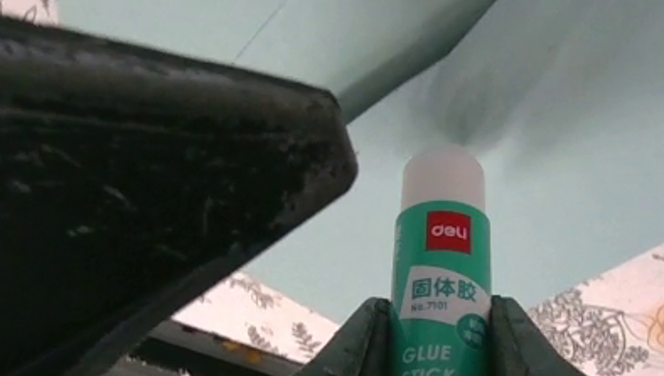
> What's the depth to point <639, 37> in cm? Just the number.
14.2
> Along the viewing direction, how far away is point <48, 177> in cm? Just the number.
6.4
> Which has the larger depth value, point <403, 262> or point <226, 260>?
point <403, 262>
> closer one? point <444, 150> / point <358, 110>
point <444, 150>
> Could you tell me how far apart point <48, 177> and point <444, 150> really are in cm? Just the number.
9.9
